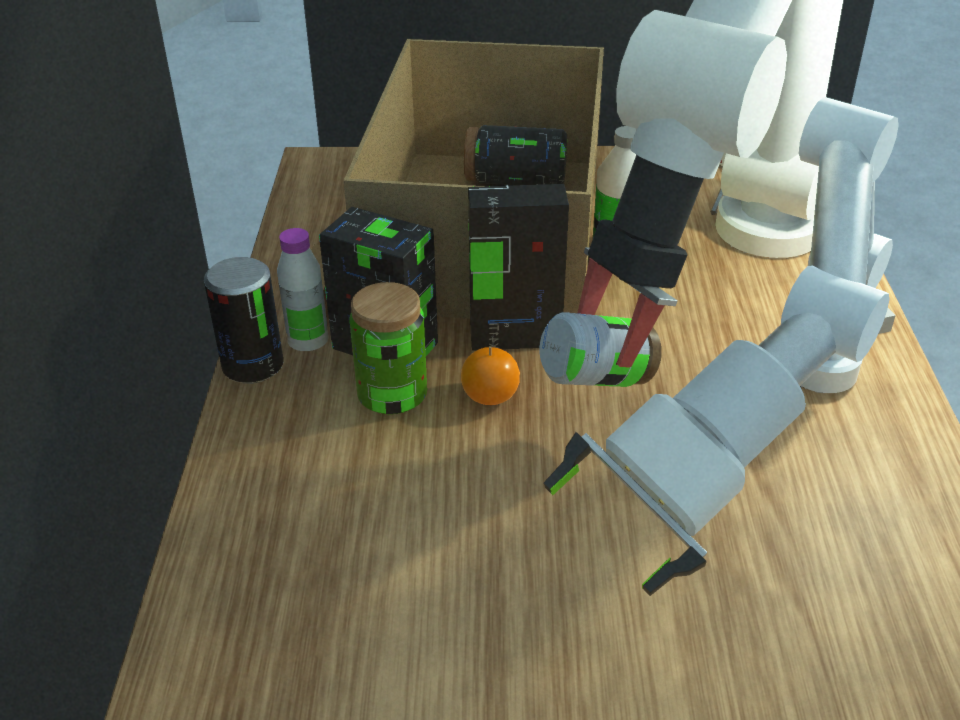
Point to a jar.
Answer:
(595, 351)

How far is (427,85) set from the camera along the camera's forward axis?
1.46m

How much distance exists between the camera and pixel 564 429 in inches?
42.52

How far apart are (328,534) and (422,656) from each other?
160 millimetres

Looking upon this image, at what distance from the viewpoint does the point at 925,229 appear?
2910 mm

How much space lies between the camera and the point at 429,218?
3.770ft

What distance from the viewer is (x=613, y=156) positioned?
1.23 metres

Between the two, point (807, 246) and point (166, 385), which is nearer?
point (807, 246)

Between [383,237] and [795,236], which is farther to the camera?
[795,236]

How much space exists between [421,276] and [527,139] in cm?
38.1

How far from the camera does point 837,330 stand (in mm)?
796

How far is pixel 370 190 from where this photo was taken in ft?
3.73

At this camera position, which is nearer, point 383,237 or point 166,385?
point 383,237

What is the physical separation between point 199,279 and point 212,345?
126mm

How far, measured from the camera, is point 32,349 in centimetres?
104.8

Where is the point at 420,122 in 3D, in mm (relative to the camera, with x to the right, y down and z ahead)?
(-83, -330, 1495)

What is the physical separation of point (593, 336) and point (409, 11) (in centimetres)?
101.4

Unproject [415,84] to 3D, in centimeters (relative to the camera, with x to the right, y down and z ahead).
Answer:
(-8.8, -37.4, 146.1)
